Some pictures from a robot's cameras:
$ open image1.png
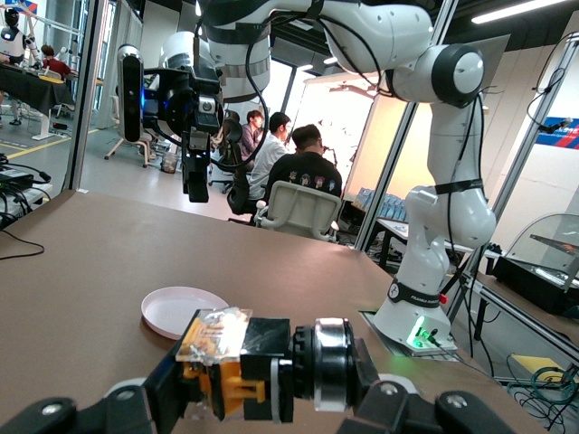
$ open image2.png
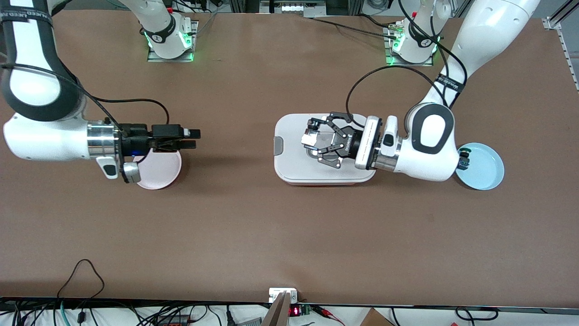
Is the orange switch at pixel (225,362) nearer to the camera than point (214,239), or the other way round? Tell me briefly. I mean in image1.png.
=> Going with the orange switch at pixel (225,362).
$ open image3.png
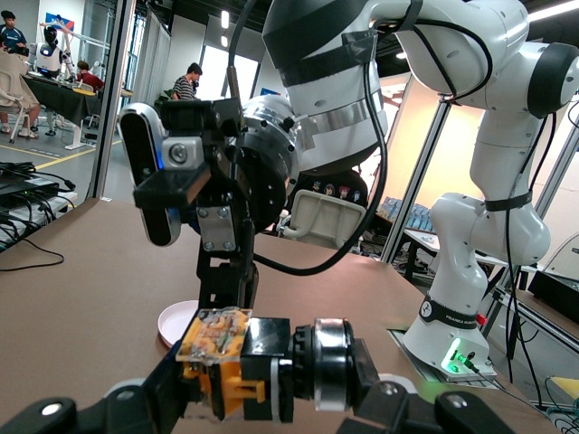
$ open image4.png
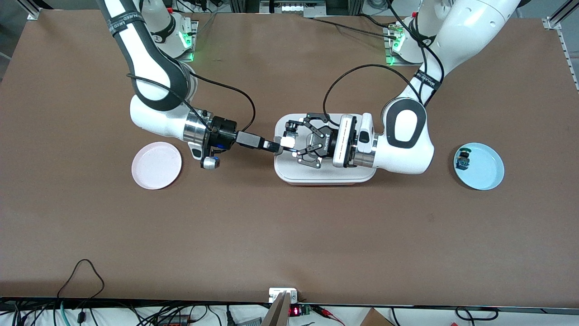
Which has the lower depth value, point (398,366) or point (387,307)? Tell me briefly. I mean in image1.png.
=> Point (398,366) is closer.
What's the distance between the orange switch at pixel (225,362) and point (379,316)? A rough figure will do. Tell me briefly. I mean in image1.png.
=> I get 0.88 m.
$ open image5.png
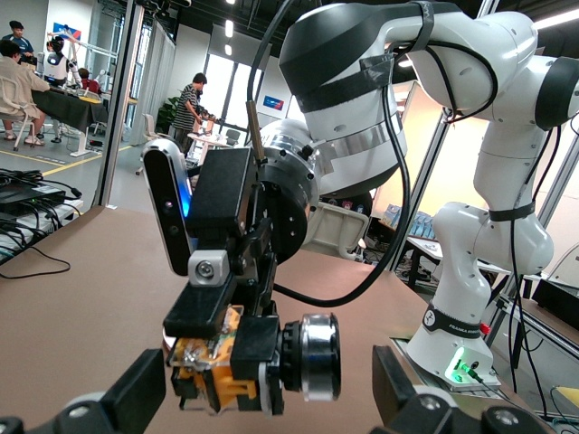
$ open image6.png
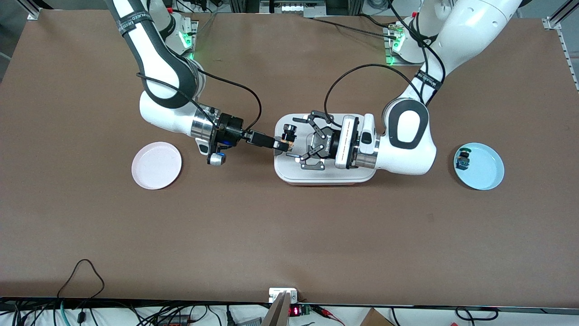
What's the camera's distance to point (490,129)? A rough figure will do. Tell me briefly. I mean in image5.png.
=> 0.60 m.
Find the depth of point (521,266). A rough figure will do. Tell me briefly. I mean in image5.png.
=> Depth: 0.66 m.
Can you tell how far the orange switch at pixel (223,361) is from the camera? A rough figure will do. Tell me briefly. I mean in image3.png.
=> Maybe 0.12 m.
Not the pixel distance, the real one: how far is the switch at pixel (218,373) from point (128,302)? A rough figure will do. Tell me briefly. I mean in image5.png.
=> Close to 0.68 m.
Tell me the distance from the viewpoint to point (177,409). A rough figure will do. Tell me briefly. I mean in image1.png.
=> Point (177,409) sits about 0.13 m away.
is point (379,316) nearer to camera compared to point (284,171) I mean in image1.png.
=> Yep.
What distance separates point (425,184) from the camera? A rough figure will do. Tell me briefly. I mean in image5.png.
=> 1.45 m or so.
